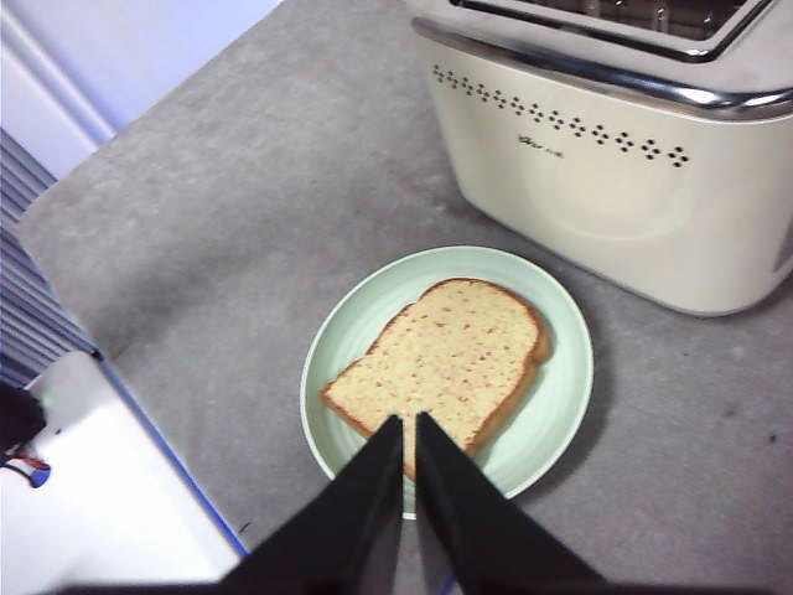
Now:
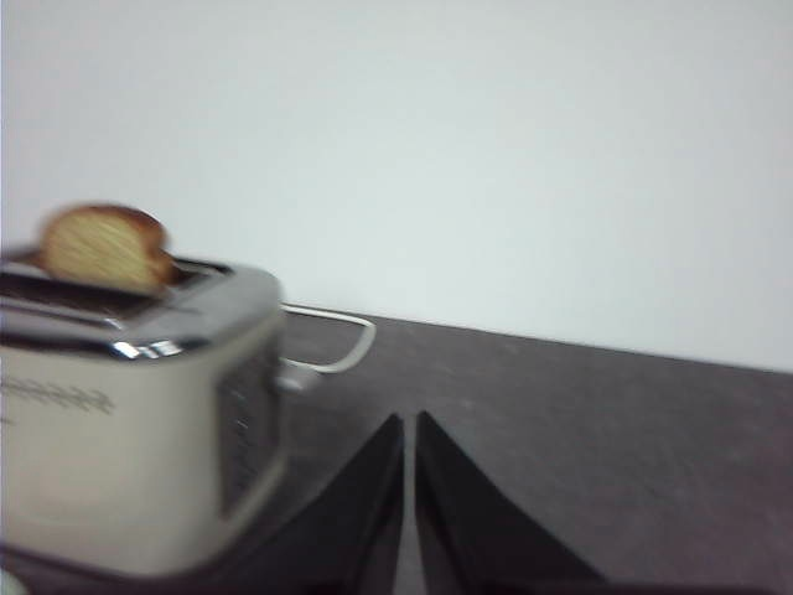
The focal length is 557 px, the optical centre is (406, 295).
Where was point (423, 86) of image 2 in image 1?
out of view
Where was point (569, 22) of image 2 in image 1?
out of view
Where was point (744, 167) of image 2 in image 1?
out of view
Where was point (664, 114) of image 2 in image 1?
out of view
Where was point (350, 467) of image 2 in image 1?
on the gripper
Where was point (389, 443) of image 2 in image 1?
on the gripper
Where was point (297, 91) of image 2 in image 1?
out of view
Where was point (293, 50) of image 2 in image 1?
out of view
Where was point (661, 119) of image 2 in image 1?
out of view
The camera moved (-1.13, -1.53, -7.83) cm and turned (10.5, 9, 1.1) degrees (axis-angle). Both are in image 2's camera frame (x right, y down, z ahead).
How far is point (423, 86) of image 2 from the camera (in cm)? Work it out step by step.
Same point in image 1: out of view, so can't triangulate
Depth by eye ≈ 68.2 cm
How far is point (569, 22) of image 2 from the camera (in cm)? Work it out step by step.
Same point in image 1: out of view, so can't triangulate
Depth by eye ≈ 62.7 cm
